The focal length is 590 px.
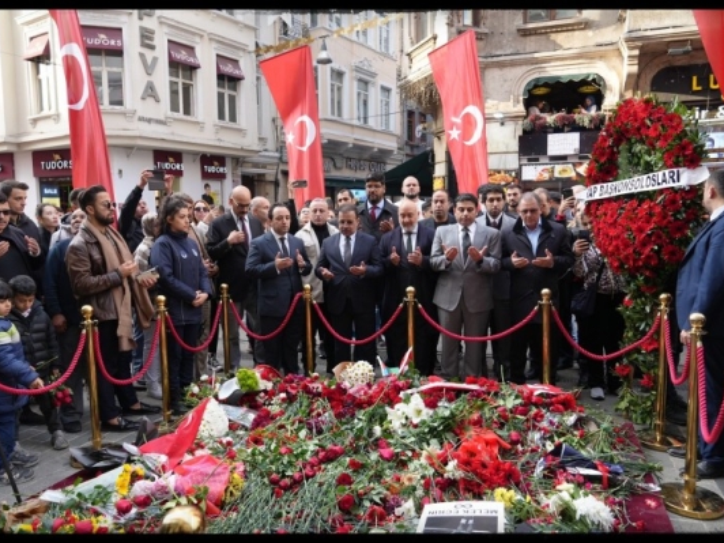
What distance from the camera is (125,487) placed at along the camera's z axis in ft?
11.8

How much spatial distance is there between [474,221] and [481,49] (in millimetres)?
10097

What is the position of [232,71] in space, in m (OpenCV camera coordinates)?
(-4.78, -7.36, 21.76)

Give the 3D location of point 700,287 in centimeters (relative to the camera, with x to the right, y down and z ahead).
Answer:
(229, 11, 405)

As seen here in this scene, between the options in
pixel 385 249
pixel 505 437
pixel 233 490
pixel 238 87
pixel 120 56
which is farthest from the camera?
pixel 238 87

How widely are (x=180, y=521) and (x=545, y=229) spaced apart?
4.43 meters

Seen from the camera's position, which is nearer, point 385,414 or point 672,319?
point 385,414

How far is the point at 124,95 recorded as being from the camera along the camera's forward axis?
18.5 meters

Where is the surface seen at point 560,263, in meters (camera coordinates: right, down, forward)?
(1.95, -0.08, 5.88)

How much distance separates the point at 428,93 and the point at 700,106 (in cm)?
637

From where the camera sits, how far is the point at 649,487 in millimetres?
3887

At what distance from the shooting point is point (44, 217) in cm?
705

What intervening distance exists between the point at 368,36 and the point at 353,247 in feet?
83.4

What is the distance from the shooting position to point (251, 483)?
3.71 m

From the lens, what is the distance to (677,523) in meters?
3.56

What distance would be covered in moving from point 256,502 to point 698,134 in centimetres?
425

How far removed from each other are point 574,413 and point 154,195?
16351mm

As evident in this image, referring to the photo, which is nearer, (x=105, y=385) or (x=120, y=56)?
(x=105, y=385)

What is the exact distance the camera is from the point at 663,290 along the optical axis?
4928 mm

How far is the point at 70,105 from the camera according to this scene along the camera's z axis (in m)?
5.94

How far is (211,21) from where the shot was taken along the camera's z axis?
68.1 feet

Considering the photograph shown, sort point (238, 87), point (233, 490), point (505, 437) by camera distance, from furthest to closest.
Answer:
point (238, 87)
point (505, 437)
point (233, 490)

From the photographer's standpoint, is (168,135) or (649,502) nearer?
(649,502)
